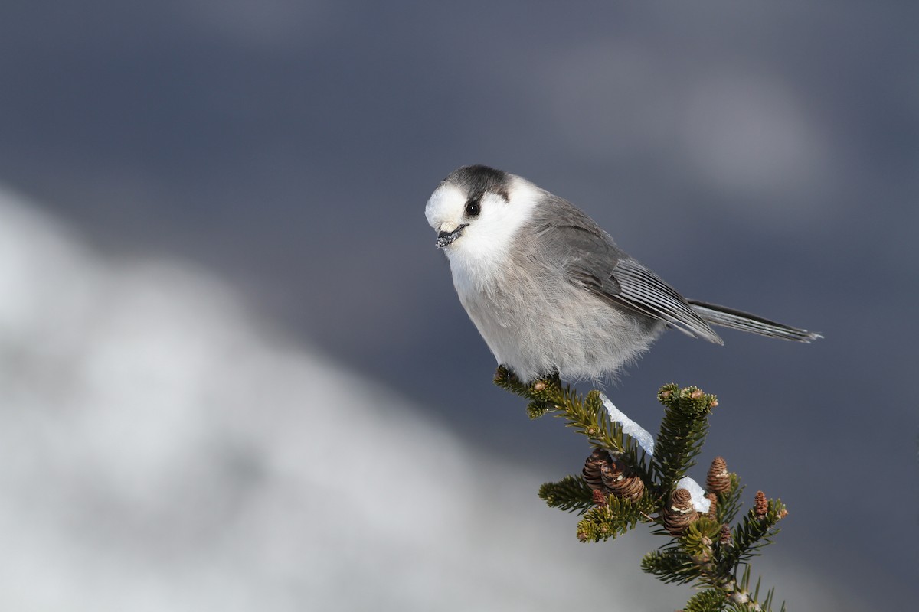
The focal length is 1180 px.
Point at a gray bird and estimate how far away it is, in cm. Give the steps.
Position in the image: (560, 281)
Edges: (424, 215), (808, 341)
Size in the image = √((808 − 424)² + (341 − 215)²) = 404 px
True size ≈ 24.0 cm
Depth = focal length × true size / size in the image = 1180 × 24.0 / 404 = 70.1 cm
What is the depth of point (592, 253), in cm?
71.3
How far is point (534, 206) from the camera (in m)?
0.730
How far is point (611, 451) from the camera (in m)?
0.594
